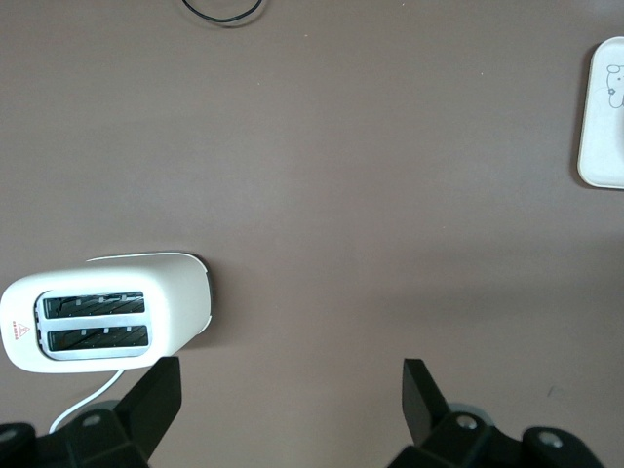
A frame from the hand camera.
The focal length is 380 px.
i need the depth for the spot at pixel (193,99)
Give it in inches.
~23.2in
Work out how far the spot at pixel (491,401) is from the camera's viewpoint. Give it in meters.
~0.601m
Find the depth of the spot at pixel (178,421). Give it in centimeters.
~62.3cm
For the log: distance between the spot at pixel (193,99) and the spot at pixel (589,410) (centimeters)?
~79.7cm
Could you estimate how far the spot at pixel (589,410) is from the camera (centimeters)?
~59.6cm
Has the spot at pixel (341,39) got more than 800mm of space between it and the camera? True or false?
false
